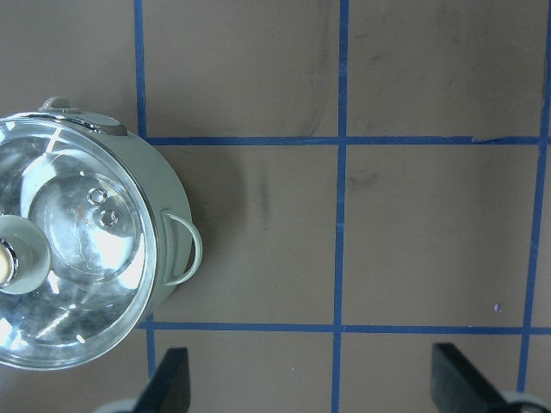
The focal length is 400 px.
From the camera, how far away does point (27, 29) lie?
474 mm

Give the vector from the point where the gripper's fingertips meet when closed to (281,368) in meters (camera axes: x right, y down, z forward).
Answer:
(-0.010, 0.156, 0.361)

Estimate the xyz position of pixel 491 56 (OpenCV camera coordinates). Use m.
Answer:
(0.244, -0.171, 0.459)

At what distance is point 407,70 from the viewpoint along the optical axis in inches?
18.31

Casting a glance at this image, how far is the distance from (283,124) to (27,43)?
32.3cm

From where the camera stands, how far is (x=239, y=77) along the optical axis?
0.47 meters

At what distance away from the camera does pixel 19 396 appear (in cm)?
54.1

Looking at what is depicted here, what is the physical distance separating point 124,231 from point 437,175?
0.37 metres

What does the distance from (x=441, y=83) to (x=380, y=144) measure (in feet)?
0.32

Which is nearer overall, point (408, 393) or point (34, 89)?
point (34, 89)

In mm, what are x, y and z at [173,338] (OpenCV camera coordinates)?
(-141, 177, 521)

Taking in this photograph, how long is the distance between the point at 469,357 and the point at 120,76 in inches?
22.03

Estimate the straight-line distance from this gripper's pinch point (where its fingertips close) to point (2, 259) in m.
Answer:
0.27

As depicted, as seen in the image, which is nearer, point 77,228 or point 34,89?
point 77,228

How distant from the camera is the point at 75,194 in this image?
0.44 m

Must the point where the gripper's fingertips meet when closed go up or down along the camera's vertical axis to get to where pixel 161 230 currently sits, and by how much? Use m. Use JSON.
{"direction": "up", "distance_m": 0.036}

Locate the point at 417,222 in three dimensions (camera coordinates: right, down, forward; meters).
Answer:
(0.167, 0.023, 0.488)

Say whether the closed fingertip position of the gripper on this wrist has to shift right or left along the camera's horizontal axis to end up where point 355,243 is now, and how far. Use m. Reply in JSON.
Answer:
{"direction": "right", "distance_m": 0.083}

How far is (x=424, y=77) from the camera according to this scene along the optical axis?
46.5 cm

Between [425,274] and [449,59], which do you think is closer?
[449,59]

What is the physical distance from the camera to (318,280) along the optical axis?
503mm

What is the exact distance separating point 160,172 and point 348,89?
0.773 feet

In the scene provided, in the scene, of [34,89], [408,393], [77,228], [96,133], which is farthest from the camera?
[408,393]

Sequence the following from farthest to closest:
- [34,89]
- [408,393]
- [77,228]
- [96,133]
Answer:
[408,393]
[34,89]
[77,228]
[96,133]

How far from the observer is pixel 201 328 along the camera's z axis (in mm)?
518

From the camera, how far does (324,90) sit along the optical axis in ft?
1.55

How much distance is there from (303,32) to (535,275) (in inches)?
16.17
